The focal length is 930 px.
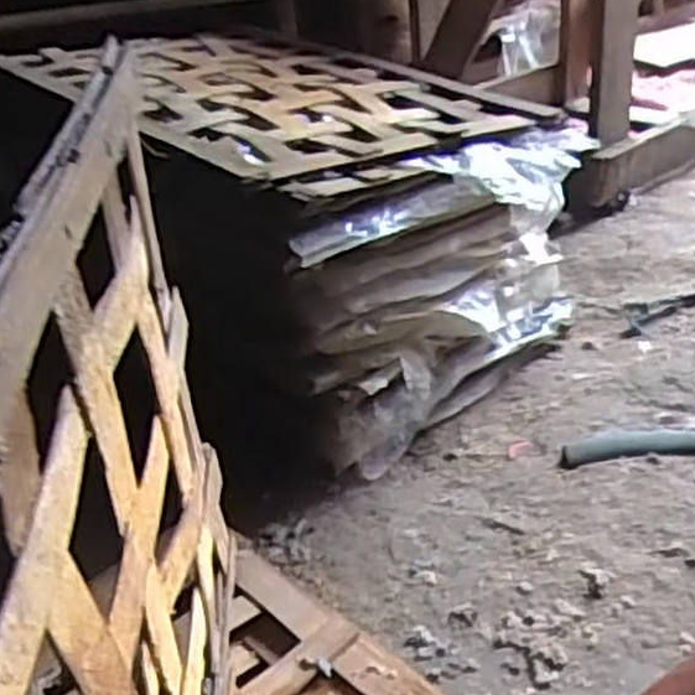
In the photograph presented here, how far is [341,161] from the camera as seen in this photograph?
29.27 inches

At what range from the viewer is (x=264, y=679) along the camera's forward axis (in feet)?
1.80

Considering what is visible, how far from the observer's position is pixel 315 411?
0.82 metres

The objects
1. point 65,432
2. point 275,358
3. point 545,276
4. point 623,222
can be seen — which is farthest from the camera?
point 623,222

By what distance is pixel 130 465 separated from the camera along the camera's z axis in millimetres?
367

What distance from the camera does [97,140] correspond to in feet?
1.19

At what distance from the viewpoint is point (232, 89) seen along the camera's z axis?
89.2 cm

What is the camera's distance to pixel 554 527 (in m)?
0.74

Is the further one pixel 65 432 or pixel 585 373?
pixel 585 373

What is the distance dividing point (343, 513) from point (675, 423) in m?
0.32

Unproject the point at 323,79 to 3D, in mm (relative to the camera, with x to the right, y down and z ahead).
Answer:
(-22, -263, 941)

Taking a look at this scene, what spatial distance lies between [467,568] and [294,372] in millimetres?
228

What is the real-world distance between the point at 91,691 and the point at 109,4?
1.39 metres

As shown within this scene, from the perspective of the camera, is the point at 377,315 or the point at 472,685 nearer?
the point at 472,685

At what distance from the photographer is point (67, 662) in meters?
0.28

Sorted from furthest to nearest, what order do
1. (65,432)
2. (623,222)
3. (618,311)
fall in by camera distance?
(623,222) > (618,311) > (65,432)

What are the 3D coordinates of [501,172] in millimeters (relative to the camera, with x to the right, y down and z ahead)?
(129, -145, 779)

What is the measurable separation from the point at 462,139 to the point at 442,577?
0.37m

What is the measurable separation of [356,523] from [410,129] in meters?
0.34

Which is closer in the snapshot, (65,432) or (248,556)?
(65,432)

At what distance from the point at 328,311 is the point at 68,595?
497 mm

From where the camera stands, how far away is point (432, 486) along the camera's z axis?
31.92 inches

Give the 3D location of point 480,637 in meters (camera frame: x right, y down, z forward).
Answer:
(0.094, 0.205, 0.639)
